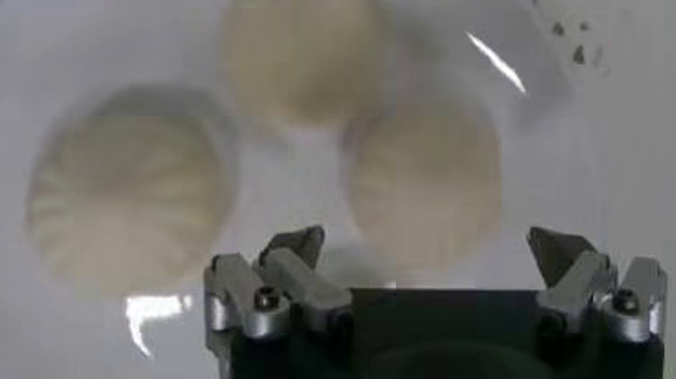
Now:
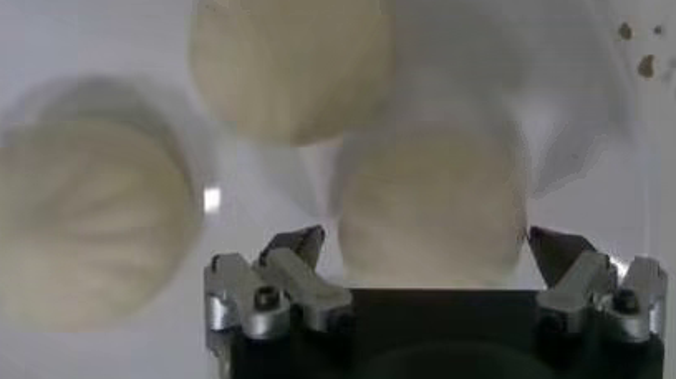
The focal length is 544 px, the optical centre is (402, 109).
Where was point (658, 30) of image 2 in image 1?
[584, 27]
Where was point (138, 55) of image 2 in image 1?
[172, 65]
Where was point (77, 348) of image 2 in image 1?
[123, 323]
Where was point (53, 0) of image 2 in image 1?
[105, 22]
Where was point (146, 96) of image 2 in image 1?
[180, 98]
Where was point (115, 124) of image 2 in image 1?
[157, 120]
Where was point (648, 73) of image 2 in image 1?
[581, 60]
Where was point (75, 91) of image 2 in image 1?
[121, 97]
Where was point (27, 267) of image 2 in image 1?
[101, 224]
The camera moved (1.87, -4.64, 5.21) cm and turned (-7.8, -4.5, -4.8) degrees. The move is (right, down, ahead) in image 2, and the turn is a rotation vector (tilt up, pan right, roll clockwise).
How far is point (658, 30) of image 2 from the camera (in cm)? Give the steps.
In image 1: (584, 27)
Lens distortion: small
Without the rotation = (584, 27) rotated by (7.8, 4.5, 4.8) degrees = (649, -36)
Parallax in y = -36 - 30 = -66 px
Pixels from centre = -36 - 109 = -145 px
Depth = (focal length * move down - pixels from centre * move ahead) / parallax = (544 * (-4.64) - (-145) * 5.21) / (-66) = (-2524.16 - (-755.45)) / (-66) = -1768.71 / (-66) = 26.8 cm
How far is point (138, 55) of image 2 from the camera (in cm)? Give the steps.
In image 1: (172, 65)
Lens distortion: small
Without the rotation = (172, 65) rotated by (7.8, 4.5, 4.8) degrees = (224, -26)
Parallax in x = 224 - 138 = 86 px
Pixels from centre = 224 - 402 = -178 px
Depth = (focal length * move right - pixels from centre * move ahead) / parallax = (544 * 1.87 - (-178) * 5.21) / 86 = (1017.28 - (-927.38)) / 86 = 1944.66 / 86 = 22.6 cm
